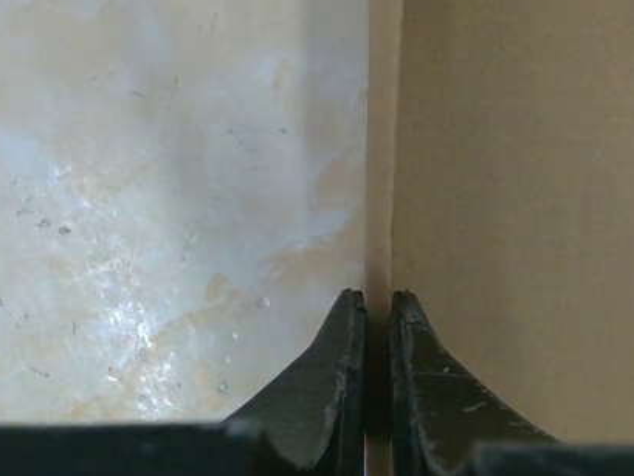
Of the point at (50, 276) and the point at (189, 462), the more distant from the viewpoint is the point at (50, 276).
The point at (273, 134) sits 15.3 cm from the camera.
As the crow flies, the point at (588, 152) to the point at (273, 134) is 7.2 cm.
